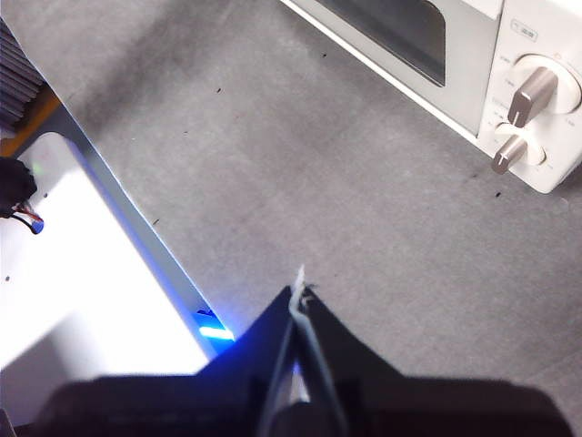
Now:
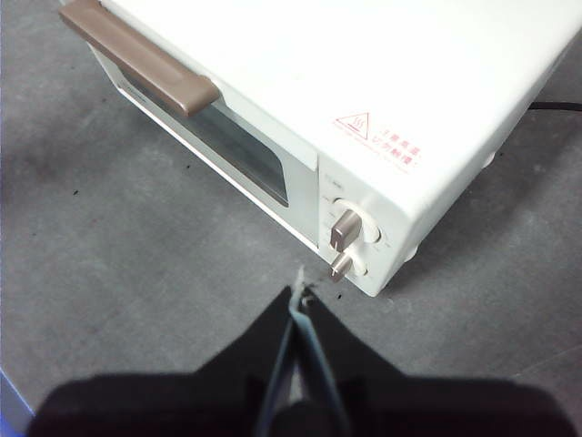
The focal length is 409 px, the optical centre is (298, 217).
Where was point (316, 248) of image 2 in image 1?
[474, 138]
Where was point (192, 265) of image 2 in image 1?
[331, 160]
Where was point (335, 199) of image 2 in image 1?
[519, 58]
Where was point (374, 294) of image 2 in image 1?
[547, 190]
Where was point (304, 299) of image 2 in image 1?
on the gripper
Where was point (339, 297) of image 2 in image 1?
[498, 195]
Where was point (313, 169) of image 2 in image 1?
[493, 16]
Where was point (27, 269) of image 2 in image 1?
[183, 164]
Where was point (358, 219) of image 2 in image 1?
[554, 79]
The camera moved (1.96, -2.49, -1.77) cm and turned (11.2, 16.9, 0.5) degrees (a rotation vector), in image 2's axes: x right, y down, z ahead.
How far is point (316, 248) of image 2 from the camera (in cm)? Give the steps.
In image 1: (474, 138)
Lens distortion: small
Without the rotation = (474, 138) rotated by (-11.2, -16.9, -0.5) degrees = (341, 221)
Shift in y = 221 - 248 = -27 px
Pixels from centre = 221 - 217 = 4 px
Depth = (focal length * move down - pixels from centre * move ahead) / shift = (409 * (-2.49) - 4 * (-1.77)) / (-27) = (-1018.41 - (-7.08)) / (-27) = -1011.33 / (-27) = 37.5 cm
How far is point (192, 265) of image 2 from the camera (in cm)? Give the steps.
In image 1: (331, 160)
Lens distortion: small
Without the rotation = (331, 160) rotated by (-11.2, -16.9, -0.5) degrees = (209, 241)
Shift in y = 241 - 265 = -24 px
Pixels from centre = 241 - 217 = 24 px
Depth = (focal length * move down - pixels from centre * move ahead) / shift = (409 * (-2.49) - 24 * (-1.77)) / (-24) = (-1018.41 - (-42.48)) / (-24) = -975.93 / (-24) = 40.7 cm
